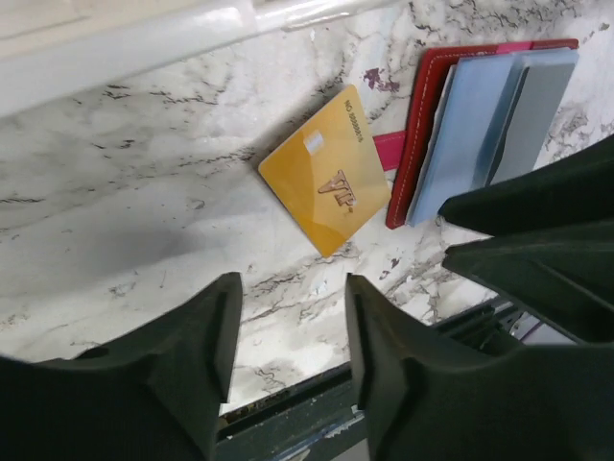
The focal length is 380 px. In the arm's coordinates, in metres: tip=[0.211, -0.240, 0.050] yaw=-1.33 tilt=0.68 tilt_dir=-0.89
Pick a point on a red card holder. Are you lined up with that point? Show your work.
Red card holder: pixel (437, 60)
Going straight down, the gripper lands at: (245, 237)
Gap right in the picture ≈ 0.107 m
Gap up in the picture ≈ 0.067 m
Picture right, in the arm's axes = (cos(yaw), sin(yaw)) = (cos(-1.33), sin(-1.33)) = (0.238, -0.971)
Picture up, in the arm's axes = (-sin(yaw), cos(yaw)) = (0.971, 0.238)
Move = gap right * picture right + gap up * picture up = 0.107 * (0.238, -0.971) + 0.067 * (0.971, 0.238) = (0.091, -0.088) m
Target = tip + move = (0.211, -0.240) + (0.091, -0.088) = (0.302, -0.328) m
Length of the move = sqrt(0.091^2 + (-0.088)^2) = 0.127 m
Lined up (within 0.02 m)? 0.127 >= 0.02, so no
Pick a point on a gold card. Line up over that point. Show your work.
Gold card: pixel (324, 173)
Going straight down, the gripper lands at: (245, 237)
Gap right in the picture ≈ 0.039 m
Gap up in the picture ≈ 0.024 m
Picture right, in the arm's axes = (cos(yaw), sin(yaw)) = (cos(-1.33), sin(-1.33)) = (0.238, -0.971)
Picture up, in the arm's axes = (-sin(yaw), cos(yaw)) = (0.971, 0.238)
Move = gap right * picture right + gap up * picture up = 0.039 * (0.238, -0.971) + 0.024 * (0.971, 0.238) = (0.033, -0.032) m
Target = tip + move = (0.211, -0.240) + (0.033, -0.032) = (0.244, -0.272) m
Length of the move = sqrt(0.033^2 + (-0.032)^2) = 0.046 m
Lined up already (within 0.02 m)? 0.046 >= 0.02, so no
